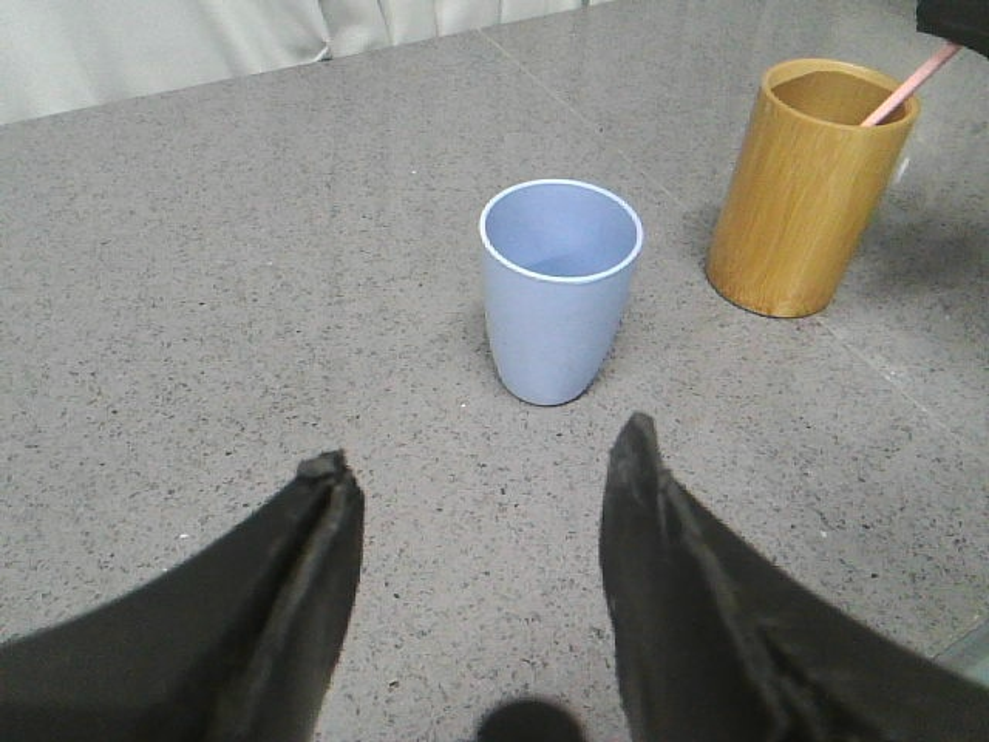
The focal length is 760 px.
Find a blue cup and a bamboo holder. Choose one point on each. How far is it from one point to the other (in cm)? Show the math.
Blue cup: pixel (561, 238), depth ≈ 41.0 cm
Bamboo holder: pixel (812, 170), depth ≈ 40.4 cm
Offset in the image plane ≈ 13.6 cm
Depth offset = 41.0 - 40.4 = 0.6 cm
Total distance = sqrt(offset in the image plane^2 + depth offset^2) = sqrt(13.6^2 + 0.6^2) = 13.6 cm
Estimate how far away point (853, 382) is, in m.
0.44
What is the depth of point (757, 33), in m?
0.77
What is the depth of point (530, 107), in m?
0.66
